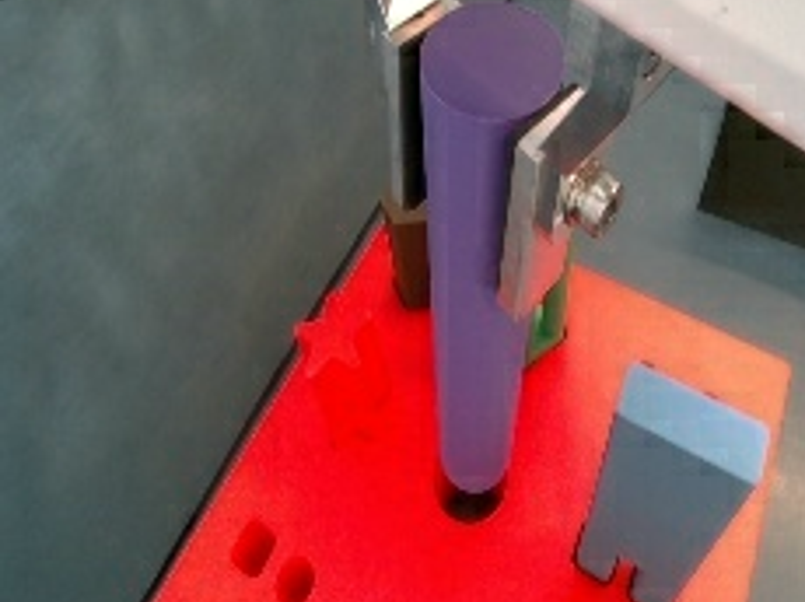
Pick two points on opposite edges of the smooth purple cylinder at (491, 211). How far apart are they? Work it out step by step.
Real size ≈ 15.1 cm
Edges: (491, 5), (491, 488)
Size in the image = 488 - 5 = 483 px
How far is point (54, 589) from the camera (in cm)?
27.3
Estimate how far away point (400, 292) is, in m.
0.30
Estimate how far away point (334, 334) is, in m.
0.24
